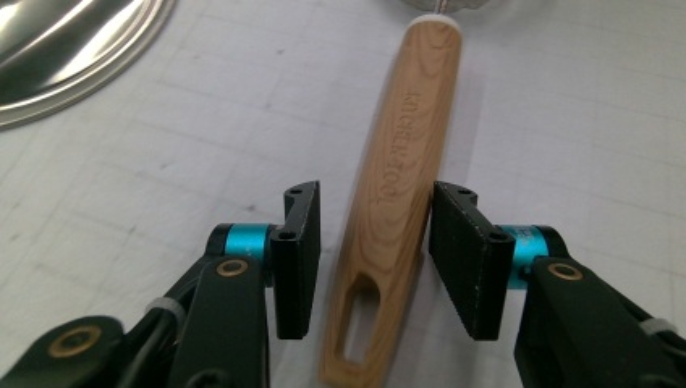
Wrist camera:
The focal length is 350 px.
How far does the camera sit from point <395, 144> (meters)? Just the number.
0.111
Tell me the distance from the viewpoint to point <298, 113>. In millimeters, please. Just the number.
136
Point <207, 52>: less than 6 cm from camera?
no
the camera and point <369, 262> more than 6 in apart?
no
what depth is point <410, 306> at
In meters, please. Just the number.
0.106
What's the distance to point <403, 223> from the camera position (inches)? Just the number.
3.6
